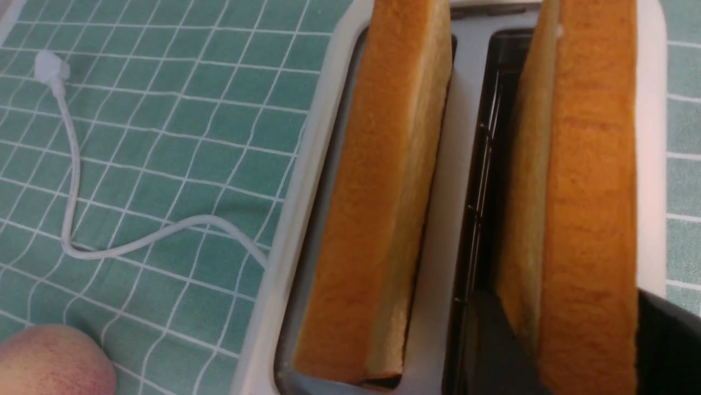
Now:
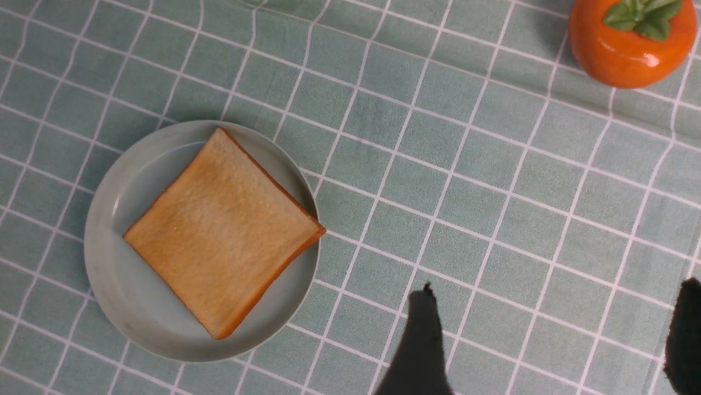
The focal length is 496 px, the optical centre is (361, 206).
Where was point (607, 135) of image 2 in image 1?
out of view
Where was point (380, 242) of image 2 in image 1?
out of view
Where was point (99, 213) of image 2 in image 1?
out of view
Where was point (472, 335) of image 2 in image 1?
out of view
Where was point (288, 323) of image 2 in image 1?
out of view
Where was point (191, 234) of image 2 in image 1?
out of view
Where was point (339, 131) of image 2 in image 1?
out of view
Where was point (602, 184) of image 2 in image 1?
out of view
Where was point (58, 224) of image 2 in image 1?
out of view
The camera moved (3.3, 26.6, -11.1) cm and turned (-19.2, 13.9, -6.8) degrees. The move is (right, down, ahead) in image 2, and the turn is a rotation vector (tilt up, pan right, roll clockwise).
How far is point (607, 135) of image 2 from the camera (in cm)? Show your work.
Match in image 1: out of view, so can't triangulate
Depth ~ 38.0 cm
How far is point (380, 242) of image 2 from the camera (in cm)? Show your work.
Match in image 1: out of view, so can't triangulate
Depth ~ 39.2 cm
